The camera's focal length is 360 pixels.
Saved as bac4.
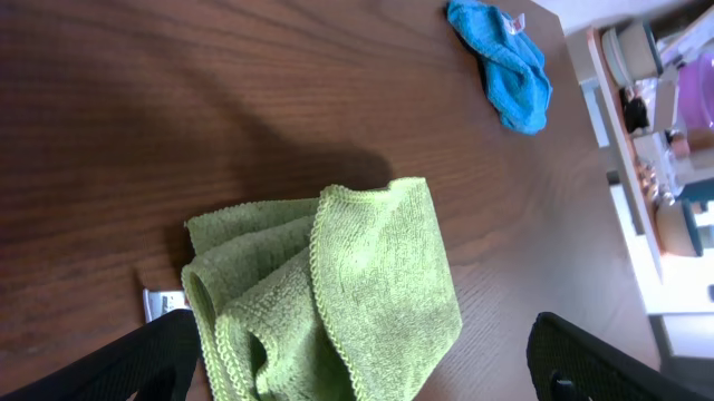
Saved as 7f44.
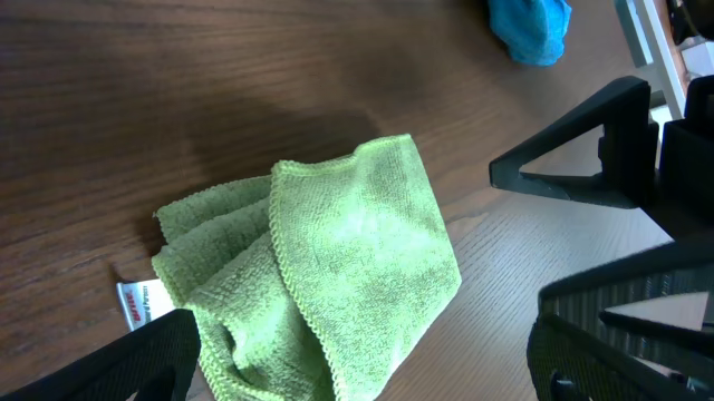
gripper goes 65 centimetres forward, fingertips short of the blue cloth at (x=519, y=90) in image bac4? nope
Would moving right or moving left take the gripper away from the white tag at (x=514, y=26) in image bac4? left
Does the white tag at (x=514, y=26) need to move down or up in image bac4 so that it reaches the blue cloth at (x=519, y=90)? down
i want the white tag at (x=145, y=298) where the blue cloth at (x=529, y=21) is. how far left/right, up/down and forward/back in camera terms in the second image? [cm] right: 27.3 / up: 23.2 / forward: 21.5
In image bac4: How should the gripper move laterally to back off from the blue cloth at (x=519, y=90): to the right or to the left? left
